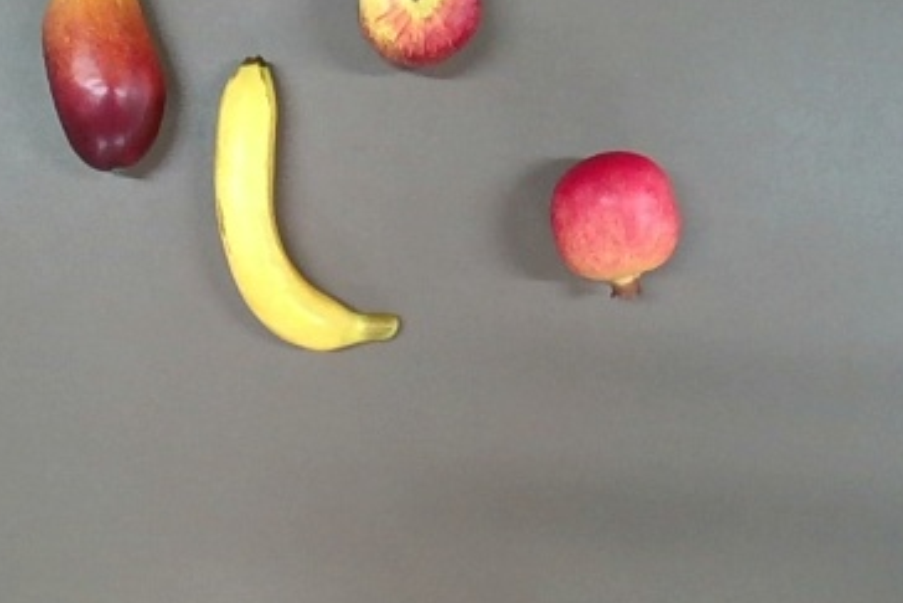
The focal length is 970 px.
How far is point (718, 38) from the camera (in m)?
0.599
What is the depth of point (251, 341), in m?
0.638
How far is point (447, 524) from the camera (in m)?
0.661
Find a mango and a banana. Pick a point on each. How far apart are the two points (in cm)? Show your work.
Mango: at (100, 53), depth ≈ 55.1 cm
Banana: at (284, 299), depth ≈ 59.9 cm
Offset across the image ≈ 17.1 cm
Depth offset = 59.9 - 55.1 = 4.8 cm
Distance = √(offset across the image² + depth offset²) = √(17.1² + 4.8²) = 17.8 cm
